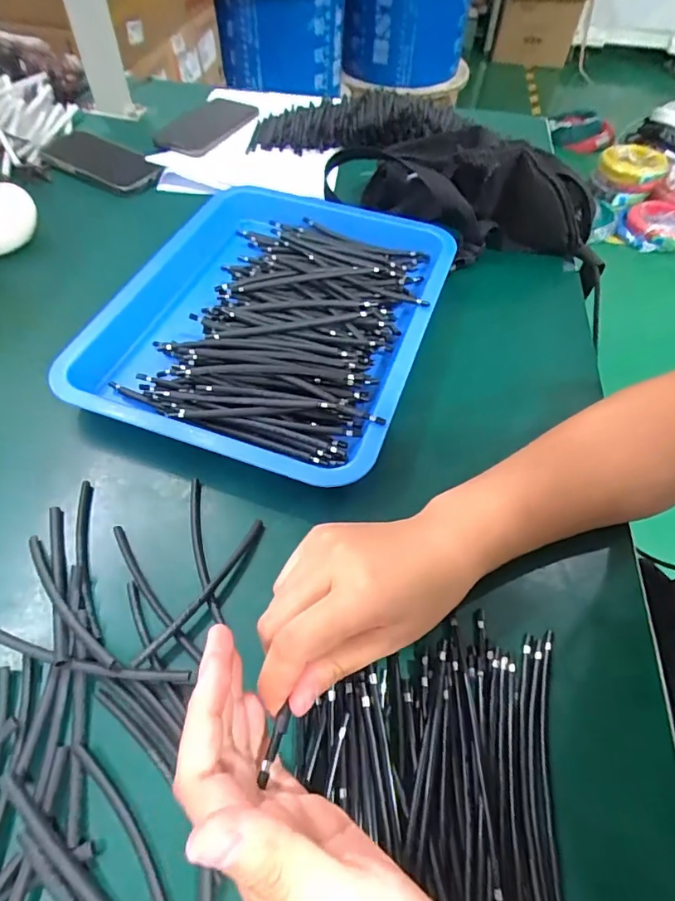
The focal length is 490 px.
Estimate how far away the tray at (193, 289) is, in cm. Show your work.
Edge pixels: (66, 346), (381, 451)
Physical span ≈ 30.4 cm
Span in pixels = sqrt((381 - 66)^2 + (451 - 346)^2) = 332 px
Depth = focal length * physical span / span in pixels = 490 * 30.4 / 332 = 44.9 cm
